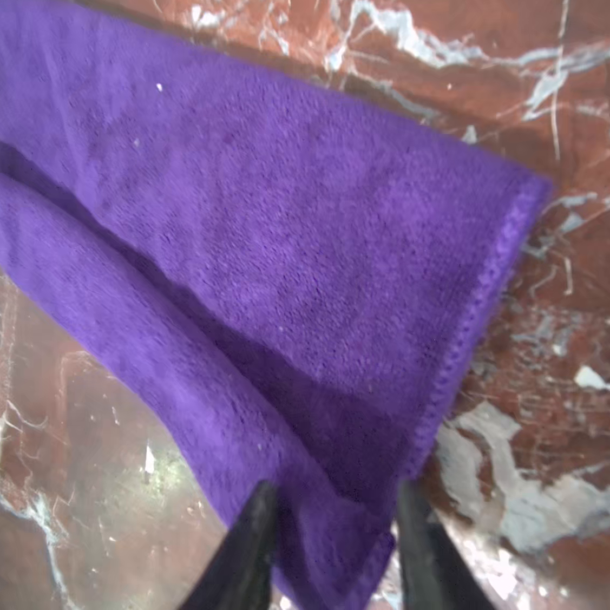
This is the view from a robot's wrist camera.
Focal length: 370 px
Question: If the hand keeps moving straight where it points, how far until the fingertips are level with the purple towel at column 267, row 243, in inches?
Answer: 2.2 in

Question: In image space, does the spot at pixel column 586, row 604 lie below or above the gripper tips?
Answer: Below

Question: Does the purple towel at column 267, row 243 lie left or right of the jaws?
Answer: Left

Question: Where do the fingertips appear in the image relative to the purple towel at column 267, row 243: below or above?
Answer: Below

